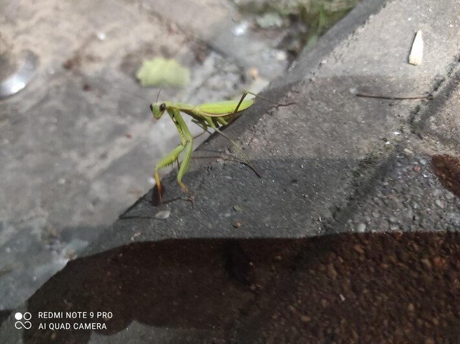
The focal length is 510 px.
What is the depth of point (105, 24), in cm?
36.5
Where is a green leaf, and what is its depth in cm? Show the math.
Location: (163, 74)
Edge pixels: (137, 72), (189, 75)
Span in pixels = √((189 − 137)² + (75 − 72)²) = 52 px
Physical span ≈ 3.5 cm
Depth = focal length × physical span ÷ span in pixels = 510 × 3.5 ÷ 52 = 34.3 cm
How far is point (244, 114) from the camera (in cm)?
22.7
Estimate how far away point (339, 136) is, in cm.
20.0
